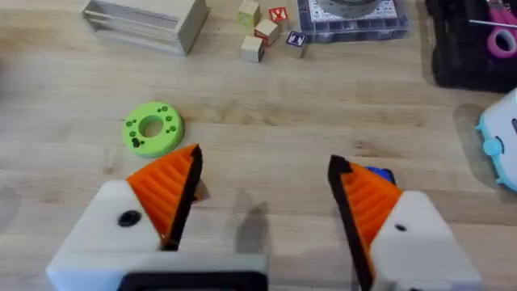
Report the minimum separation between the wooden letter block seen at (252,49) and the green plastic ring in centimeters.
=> 14.6 cm
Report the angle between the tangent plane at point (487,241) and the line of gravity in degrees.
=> 90 degrees
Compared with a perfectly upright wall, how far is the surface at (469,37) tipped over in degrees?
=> 82 degrees
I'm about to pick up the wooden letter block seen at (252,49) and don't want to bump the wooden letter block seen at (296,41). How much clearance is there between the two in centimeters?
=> 3.8 cm
